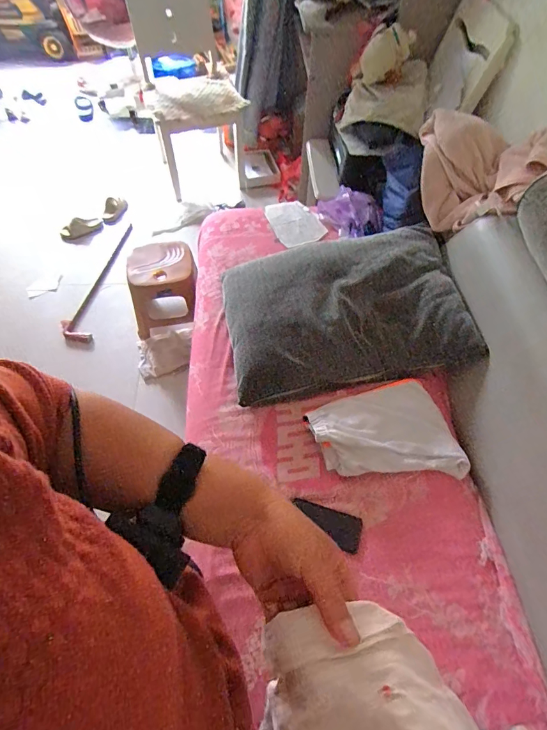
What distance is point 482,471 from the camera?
2.997ft

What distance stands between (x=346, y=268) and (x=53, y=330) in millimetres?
1281

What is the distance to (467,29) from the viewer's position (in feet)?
4.01

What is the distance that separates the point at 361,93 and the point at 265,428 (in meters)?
1.24

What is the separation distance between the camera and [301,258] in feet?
3.55

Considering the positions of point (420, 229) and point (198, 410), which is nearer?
point (198, 410)

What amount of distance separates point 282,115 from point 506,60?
1.15 metres

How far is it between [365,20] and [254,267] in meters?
1.13

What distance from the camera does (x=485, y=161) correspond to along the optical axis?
1.06 metres

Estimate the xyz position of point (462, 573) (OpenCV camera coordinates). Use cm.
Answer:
(38.9, 43.0, 81.2)

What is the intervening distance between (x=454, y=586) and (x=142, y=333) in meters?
1.27

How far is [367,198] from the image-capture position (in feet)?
4.30

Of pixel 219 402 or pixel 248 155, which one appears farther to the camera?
pixel 248 155

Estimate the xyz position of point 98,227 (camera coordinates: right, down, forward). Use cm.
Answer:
(-82.3, -64.3, 184.8)

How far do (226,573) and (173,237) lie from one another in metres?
1.49

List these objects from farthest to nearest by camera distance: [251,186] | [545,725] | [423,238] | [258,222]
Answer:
1. [251,186]
2. [258,222]
3. [423,238]
4. [545,725]

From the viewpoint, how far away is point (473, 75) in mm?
1217

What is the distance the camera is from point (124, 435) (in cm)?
32.6

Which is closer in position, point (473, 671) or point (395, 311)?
point (473, 671)

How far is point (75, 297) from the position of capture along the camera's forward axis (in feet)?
5.49

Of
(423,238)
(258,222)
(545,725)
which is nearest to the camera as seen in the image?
(545,725)

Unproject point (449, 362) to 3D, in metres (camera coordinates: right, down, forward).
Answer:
(0.441, -0.006, 0.987)

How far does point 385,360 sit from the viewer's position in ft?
3.31
